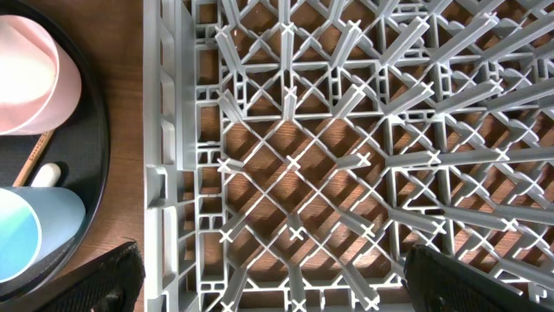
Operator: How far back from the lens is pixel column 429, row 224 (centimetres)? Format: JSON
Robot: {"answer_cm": 21.1}
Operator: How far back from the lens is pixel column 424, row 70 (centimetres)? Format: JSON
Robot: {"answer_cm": 29.6}
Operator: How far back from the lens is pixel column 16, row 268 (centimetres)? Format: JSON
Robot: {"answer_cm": 24.5}
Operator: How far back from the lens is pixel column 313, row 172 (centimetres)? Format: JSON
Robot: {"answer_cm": 30.2}
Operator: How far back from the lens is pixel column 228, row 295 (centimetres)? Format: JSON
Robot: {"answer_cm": 21.6}
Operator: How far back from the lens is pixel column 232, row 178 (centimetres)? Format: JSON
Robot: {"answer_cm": 30.2}
